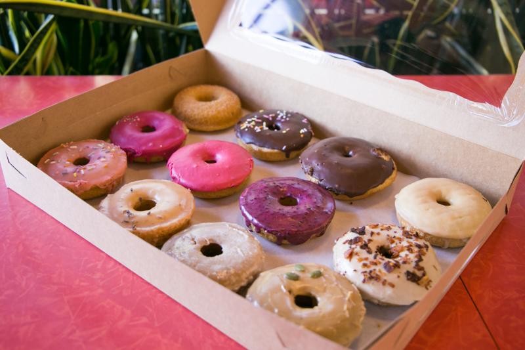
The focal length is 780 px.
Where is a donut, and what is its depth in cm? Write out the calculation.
Pixel: (312, 300)
Endpoints: (256, 279), (361, 318)
Size in pixels = √((361 - 256)² + (318 - 279)²) = 112 px
Physical size ≈ 8.6 cm
Depth = focal length × physical size / size in pixels = 780 × 8.6 / 112 = 59.9 cm
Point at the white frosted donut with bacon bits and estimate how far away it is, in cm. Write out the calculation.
Pixel: (387, 263)
Endpoints: (333, 246), (437, 279)
Size in pixels = √((437 - 333)² + (279 - 246)²) = 109 px
Physical size ≈ 8.8 cm
Depth = focal length × physical size / size in pixels = 780 × 8.8 / 109 = 63.0 cm
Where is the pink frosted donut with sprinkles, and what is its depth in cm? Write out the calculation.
Pixel: (86, 167)
Endpoints: (38, 163), (125, 170)
Size in pixels = √((125 - 38)² + (170 - 163)²) = 87 px
Physical size ≈ 8.2 cm
Depth = focal length × physical size / size in pixels = 780 × 8.2 / 87 = 73.5 cm
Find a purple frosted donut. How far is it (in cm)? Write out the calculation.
Pixel: (287, 209)
Endpoints: (239, 205), (333, 213)
Size in pixels = √((333 - 239)² + (213 - 205)²) = 94 px
Physical size ≈ 8.4 cm
Depth = focal length × physical size / size in pixels = 780 × 8.4 / 94 = 69.7 cm
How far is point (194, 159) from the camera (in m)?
0.754
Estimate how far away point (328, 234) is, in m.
0.695
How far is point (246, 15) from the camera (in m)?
0.870
